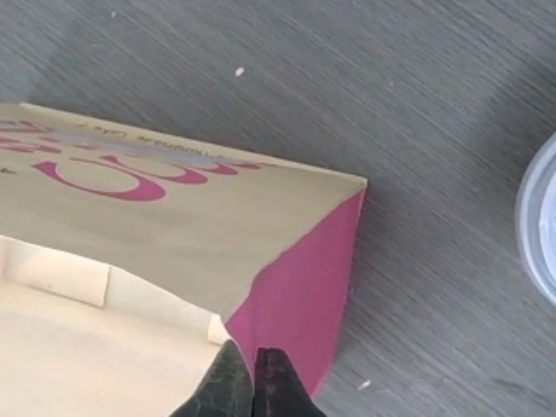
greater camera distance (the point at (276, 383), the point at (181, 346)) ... point at (181, 346)
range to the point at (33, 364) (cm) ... 31.8
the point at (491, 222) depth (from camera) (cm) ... 35.4
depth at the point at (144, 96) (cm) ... 39.1
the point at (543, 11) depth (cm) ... 34.2
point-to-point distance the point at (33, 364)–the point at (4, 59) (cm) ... 19.2
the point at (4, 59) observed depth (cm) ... 40.9
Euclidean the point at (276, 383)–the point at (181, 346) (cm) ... 25.1
